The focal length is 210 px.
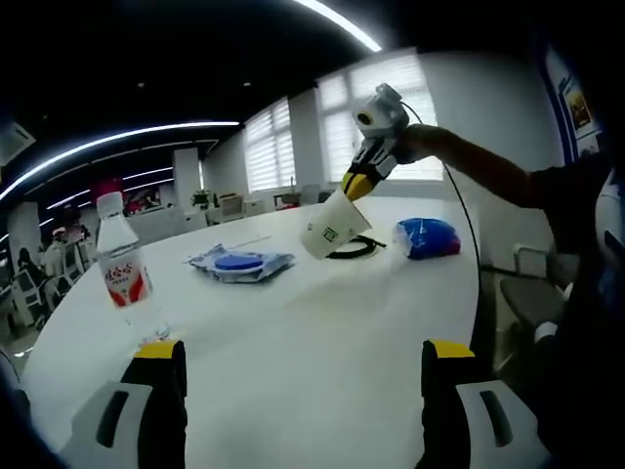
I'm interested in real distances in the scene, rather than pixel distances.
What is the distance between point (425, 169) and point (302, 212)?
1.73m

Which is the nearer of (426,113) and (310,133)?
(426,113)

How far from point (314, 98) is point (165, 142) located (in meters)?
3.88

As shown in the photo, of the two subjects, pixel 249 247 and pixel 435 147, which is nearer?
pixel 435 147

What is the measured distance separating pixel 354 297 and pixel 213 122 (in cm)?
485.6

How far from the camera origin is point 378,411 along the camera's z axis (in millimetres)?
104

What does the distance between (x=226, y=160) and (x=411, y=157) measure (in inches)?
241.90

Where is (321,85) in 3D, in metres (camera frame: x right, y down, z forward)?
(0.208, -2.613, 2.599)

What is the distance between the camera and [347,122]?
2535 millimetres

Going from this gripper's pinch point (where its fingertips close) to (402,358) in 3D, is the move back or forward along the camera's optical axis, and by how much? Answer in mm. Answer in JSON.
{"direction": "forward", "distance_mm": 25}

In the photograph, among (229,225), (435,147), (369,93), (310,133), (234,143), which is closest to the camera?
(435,147)

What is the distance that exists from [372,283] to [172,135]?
5.72 m

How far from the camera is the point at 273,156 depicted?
12.801 ft

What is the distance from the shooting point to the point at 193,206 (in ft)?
11.33

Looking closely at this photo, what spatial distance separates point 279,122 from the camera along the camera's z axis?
3531 millimetres

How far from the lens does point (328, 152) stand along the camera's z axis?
293.5 centimetres

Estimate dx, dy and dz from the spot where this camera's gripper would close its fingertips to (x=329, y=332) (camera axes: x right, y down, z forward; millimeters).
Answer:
(24, 38, 77)

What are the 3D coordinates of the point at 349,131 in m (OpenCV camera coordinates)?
(0.568, -1.636, 2.568)

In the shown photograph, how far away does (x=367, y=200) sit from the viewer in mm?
1416

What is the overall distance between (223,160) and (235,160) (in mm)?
814

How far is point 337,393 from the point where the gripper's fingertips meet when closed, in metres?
0.06

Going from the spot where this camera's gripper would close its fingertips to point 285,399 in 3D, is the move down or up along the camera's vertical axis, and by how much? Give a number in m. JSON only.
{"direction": "down", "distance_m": 0.064}

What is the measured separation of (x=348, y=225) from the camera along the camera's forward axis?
24.4 centimetres

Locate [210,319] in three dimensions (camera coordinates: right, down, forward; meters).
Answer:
(-0.126, 0.092, 0.234)

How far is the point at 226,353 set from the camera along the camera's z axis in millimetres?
176

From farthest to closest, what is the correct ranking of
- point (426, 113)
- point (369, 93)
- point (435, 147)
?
point (369, 93), point (426, 113), point (435, 147)

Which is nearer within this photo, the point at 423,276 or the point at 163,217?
the point at 423,276
